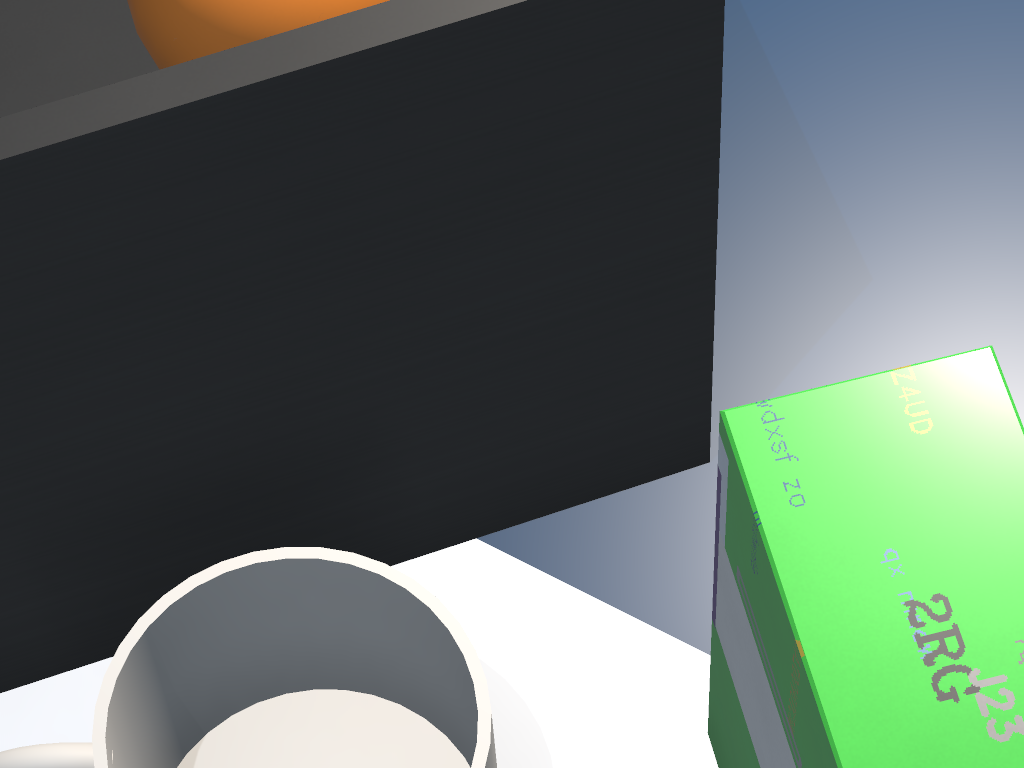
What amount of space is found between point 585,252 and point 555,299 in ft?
0.06

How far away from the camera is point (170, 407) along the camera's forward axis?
0.74 meters

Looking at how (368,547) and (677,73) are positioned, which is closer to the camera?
(677,73)

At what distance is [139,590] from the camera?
0.81m

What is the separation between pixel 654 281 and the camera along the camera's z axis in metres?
0.76

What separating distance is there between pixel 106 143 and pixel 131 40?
11.00 inches

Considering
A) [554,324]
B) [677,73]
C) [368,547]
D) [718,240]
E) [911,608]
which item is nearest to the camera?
[911,608]

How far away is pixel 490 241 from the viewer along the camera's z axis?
72.5 centimetres

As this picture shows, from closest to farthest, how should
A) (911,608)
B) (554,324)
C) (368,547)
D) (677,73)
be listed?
(911,608) → (677,73) → (554,324) → (368,547)

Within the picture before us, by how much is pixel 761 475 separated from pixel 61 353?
0.15 metres

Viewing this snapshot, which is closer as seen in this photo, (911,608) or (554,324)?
(911,608)

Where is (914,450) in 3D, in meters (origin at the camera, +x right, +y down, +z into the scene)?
(0.081, 0.013, 0.664)

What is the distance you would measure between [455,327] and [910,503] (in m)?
0.14

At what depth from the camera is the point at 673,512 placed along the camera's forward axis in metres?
0.84

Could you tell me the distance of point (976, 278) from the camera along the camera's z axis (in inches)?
34.49

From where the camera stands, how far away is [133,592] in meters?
0.81

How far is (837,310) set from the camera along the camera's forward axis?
0.87m

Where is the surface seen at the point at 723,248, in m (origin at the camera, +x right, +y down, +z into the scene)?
(0.057, -0.036, 0.884)

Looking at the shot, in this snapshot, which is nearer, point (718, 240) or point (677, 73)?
point (677, 73)

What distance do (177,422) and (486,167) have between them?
0.10m

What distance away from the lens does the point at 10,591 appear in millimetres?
784

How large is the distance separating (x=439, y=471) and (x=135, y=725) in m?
0.10

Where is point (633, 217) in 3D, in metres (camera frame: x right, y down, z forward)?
(0.027, -0.037, 0.737)
